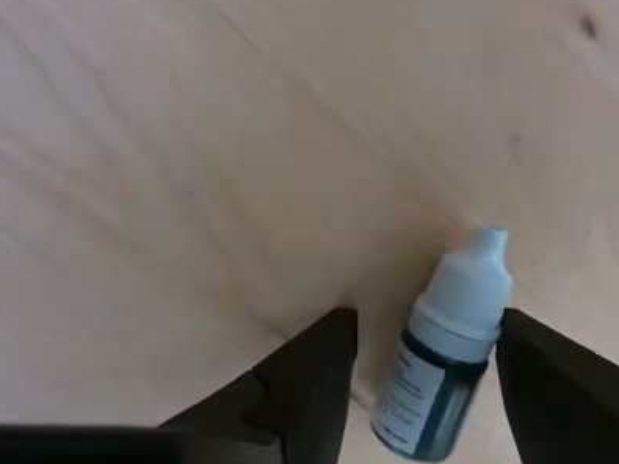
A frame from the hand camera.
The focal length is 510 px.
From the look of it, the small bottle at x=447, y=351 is 0.091 meters from the camera.
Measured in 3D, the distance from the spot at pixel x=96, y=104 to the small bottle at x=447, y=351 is 0.075 meters.
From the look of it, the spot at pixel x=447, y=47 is 0.092 meters from the camera.
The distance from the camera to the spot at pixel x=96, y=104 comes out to 0.092 meters.
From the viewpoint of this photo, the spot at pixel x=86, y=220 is 0.098 meters away.
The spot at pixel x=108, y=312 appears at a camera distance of 0.103 meters.
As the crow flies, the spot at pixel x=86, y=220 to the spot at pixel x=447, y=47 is 0.073 meters.
